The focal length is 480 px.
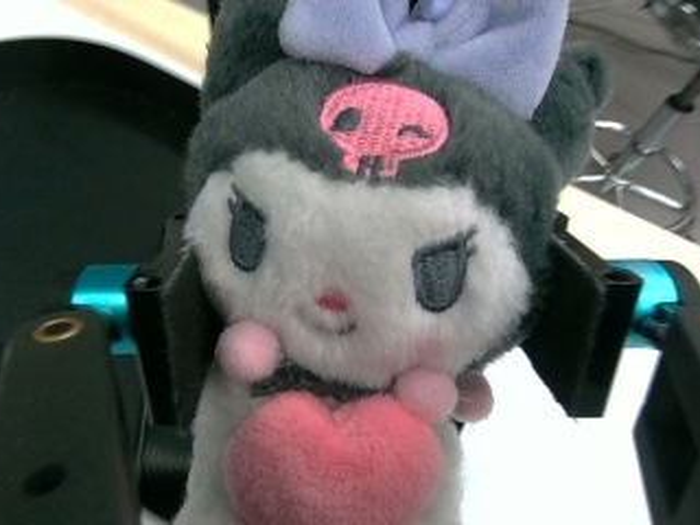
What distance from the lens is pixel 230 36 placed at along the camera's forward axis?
0.10 meters

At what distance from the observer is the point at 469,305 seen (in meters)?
0.09

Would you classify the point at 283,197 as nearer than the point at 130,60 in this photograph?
Yes

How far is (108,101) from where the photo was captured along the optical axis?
9.90 inches

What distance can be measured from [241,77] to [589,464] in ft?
0.62

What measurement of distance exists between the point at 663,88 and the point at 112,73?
5.551 ft

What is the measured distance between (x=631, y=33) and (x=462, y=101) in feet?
6.34

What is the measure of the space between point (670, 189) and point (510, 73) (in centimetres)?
135.3

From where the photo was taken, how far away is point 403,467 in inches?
2.80

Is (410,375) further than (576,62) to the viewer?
No

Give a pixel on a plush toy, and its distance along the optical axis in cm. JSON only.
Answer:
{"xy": [368, 272], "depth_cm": 8.1}

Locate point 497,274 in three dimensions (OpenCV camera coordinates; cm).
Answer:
(2.6, 0.2, 8.6)

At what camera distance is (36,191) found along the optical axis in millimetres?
218

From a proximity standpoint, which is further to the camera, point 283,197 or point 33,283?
point 33,283

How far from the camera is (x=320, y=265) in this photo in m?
0.08

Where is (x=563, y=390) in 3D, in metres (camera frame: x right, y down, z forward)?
(0.041, 0.025, 0.093)

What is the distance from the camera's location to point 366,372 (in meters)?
0.08

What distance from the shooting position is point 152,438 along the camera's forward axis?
0.16 metres
